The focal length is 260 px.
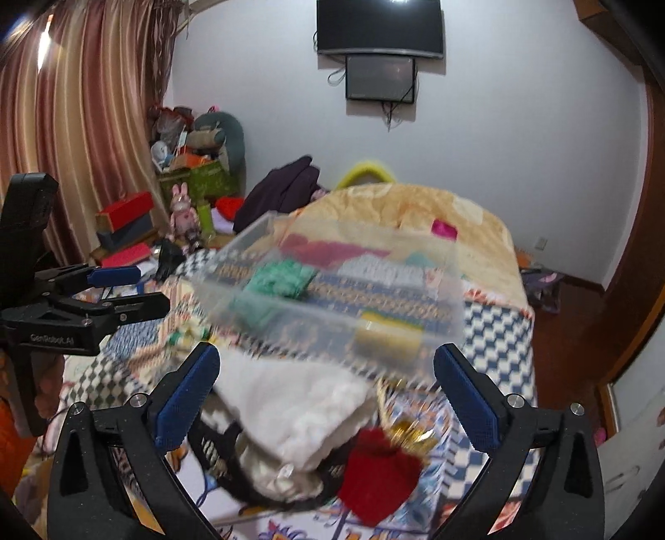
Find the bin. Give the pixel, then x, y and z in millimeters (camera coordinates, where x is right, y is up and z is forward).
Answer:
[249, 307], at (-69, -29, 224)

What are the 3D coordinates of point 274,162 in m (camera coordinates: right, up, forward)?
(-0.356, 0.789, 1.651)

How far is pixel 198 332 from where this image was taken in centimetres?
24.9

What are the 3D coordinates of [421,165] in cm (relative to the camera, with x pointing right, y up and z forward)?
(57.4, 65.7, 136.6)

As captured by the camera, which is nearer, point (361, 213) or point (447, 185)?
point (361, 213)

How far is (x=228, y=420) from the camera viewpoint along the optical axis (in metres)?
0.141

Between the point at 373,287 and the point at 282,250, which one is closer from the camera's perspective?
the point at 373,287

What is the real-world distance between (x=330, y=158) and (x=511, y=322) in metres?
1.519

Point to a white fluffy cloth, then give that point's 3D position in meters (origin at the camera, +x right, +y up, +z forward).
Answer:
(290, 411), at (-0.020, -0.077, 0.132)

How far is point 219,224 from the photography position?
110.4cm

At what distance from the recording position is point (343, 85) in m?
1.224

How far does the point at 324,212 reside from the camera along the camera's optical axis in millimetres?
825

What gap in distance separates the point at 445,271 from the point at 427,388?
0.139m

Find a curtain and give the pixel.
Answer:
[83,124]

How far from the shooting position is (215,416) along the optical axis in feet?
0.456

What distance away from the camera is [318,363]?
0.569 ft

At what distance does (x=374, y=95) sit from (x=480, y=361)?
1.432 meters

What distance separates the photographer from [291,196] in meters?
0.899

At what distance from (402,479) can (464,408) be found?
0.108m

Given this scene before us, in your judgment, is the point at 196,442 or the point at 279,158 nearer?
the point at 196,442
